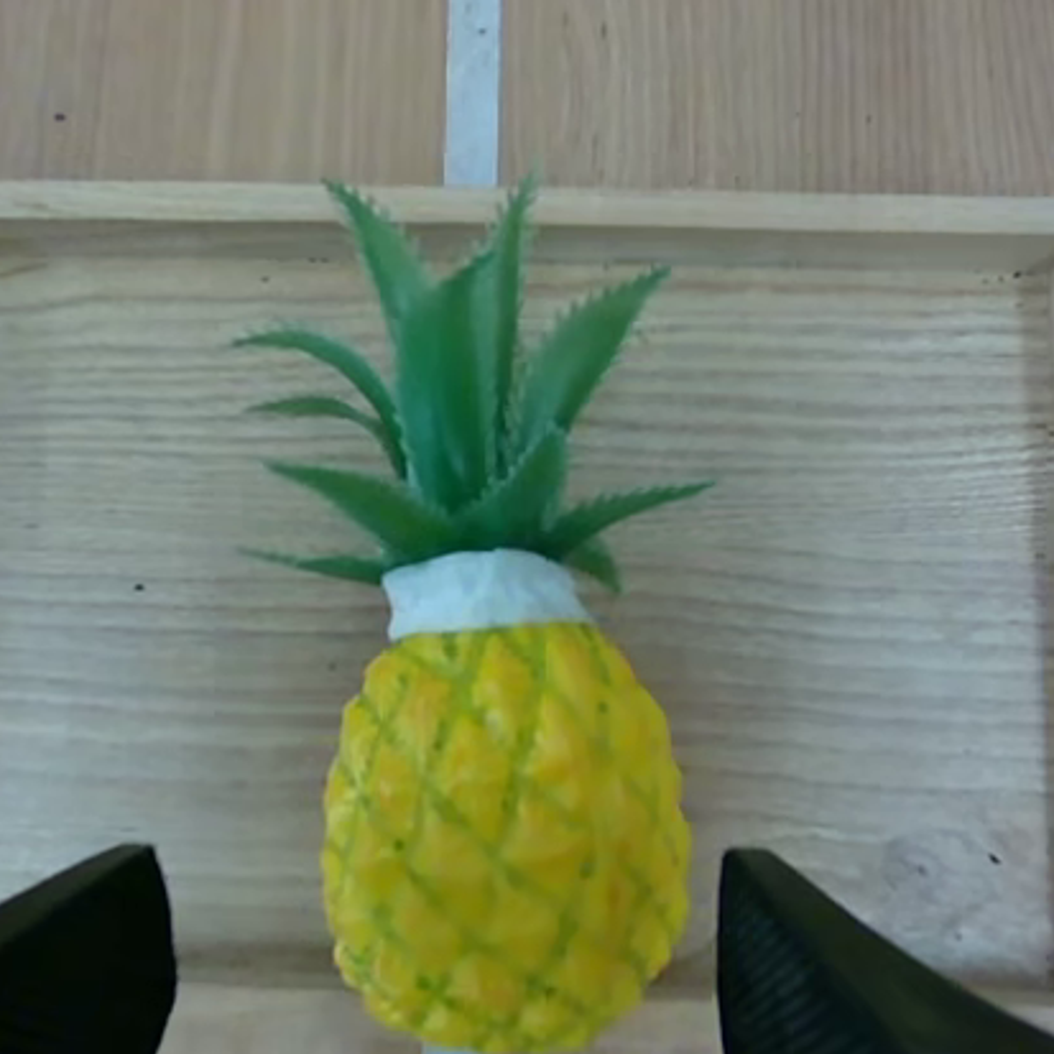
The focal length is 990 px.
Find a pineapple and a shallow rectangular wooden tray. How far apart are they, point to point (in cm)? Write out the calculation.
Pineapple: pixel (506, 853), depth ≈ 13.1 cm
Shallow rectangular wooden tray: pixel (19, 662), depth ≈ 19.6 cm
Offset in the image plane ≈ 10.3 cm
Depth offset = 19.6 - 13.1 = 6.5 cm
Distance = √(offset in the image plane² + depth offset²) = √(10.3² + 6.5²) = 12.2 cm
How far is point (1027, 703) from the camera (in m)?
0.191
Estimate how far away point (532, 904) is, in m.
0.131
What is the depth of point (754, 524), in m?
0.197
